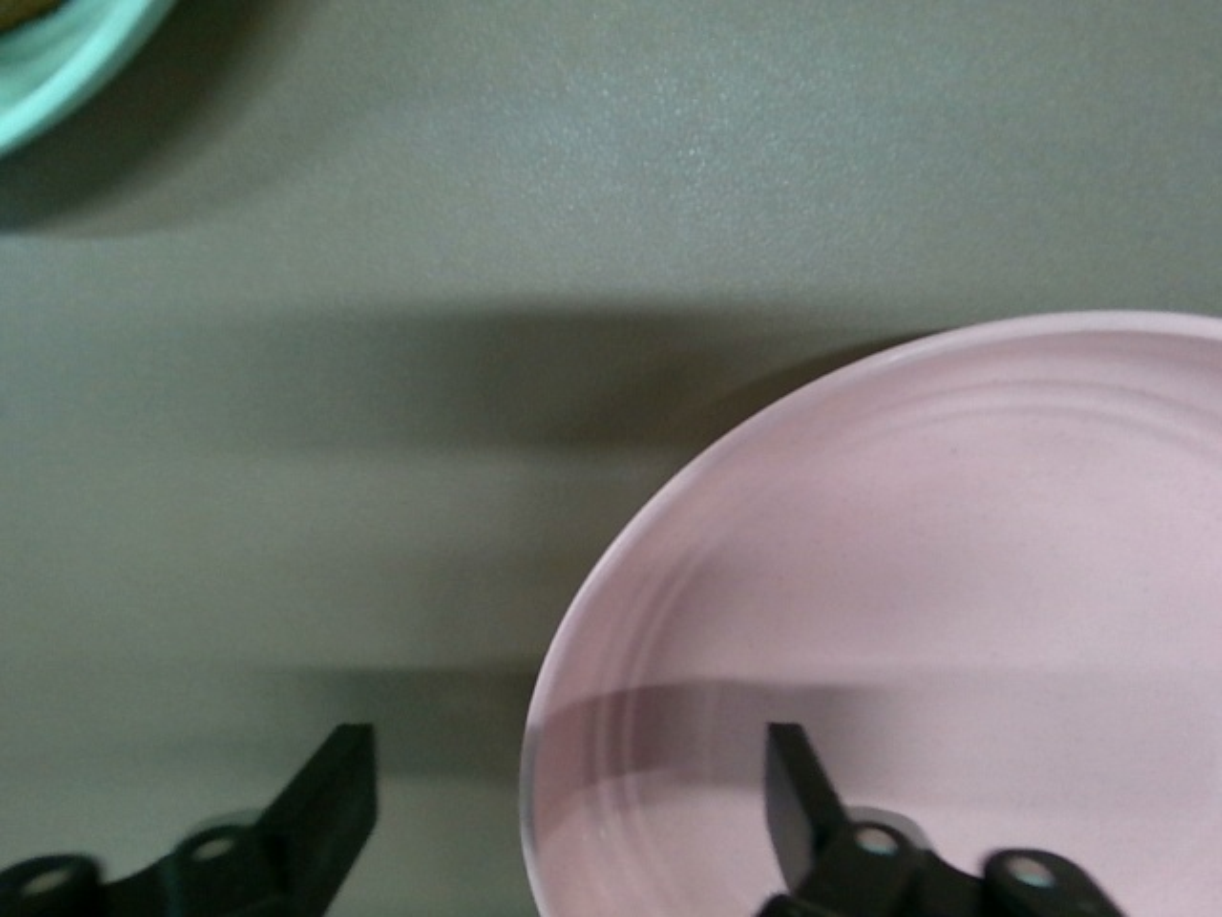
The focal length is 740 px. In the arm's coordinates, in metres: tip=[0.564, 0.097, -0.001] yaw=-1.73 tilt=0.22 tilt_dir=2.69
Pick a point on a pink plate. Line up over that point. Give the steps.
Pink plate: pixel (917, 633)
Spot straight below the gripper: (570, 746)
Gap right in the picture ≈ 0.073 m
Gap up in the picture ≈ 0.028 m
Picture right, in the arm's axes = (cos(yaw), sin(yaw)) = (cos(-1.73), sin(-1.73)) = (-0.159, -0.987)
Picture up, in the arm's axes = (-sin(yaw), cos(yaw)) = (0.987, -0.159)
Move = gap right × picture right + gap up × picture up = 0.073 × (-0.159, -0.987) + 0.028 × (0.987, -0.159) = (0.016, -0.077) m
Target = tip + move = (0.564, 0.097) + (0.016, -0.077) = (0.580, 0.020) m
Distance to move = √(0.016² + (-0.077)²) = 0.079 m
Lined up already (within 0.02 m)? 0.079 ≥ 0.02, so no
